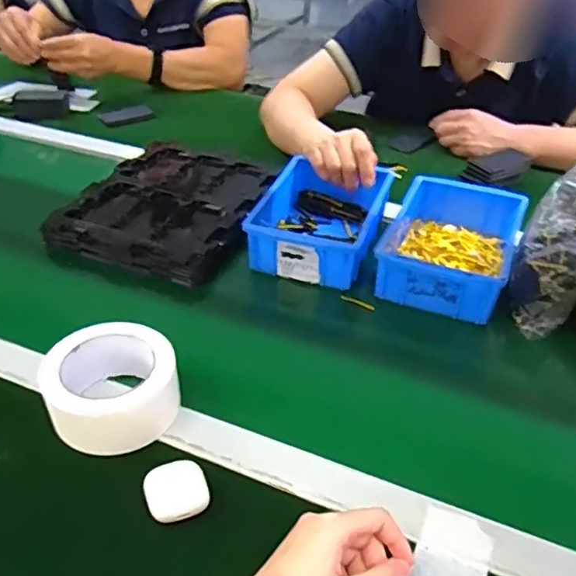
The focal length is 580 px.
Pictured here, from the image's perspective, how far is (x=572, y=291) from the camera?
0.588 meters

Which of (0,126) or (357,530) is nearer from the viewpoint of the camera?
(357,530)

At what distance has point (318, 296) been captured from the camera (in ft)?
2.226

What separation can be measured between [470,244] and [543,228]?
90 millimetres

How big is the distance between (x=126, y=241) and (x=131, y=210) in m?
0.101

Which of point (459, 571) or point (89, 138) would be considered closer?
point (459, 571)

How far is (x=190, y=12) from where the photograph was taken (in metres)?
1.291

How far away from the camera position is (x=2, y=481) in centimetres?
44.3

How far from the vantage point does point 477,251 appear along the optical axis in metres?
0.699

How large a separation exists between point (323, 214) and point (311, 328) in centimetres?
16.8

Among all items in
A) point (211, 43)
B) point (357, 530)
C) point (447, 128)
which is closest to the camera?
point (357, 530)

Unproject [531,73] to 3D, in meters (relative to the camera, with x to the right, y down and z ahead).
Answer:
(0.373, -0.325, 0.949)

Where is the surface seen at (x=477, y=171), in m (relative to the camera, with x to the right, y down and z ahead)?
(0.268, -0.161, 0.857)

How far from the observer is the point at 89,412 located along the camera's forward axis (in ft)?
1.467

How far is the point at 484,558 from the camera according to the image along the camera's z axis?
0.399 meters

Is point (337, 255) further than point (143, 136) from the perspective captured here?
No

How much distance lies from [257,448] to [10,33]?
0.943m

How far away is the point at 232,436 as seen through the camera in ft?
1.596

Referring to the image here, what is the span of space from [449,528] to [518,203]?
0.451 metres

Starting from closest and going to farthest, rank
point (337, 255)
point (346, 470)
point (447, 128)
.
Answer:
point (346, 470)
point (337, 255)
point (447, 128)

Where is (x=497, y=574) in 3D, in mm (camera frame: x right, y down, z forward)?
(146, 200, 389)

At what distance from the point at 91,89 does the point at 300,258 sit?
693 millimetres

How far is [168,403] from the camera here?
0.470 meters
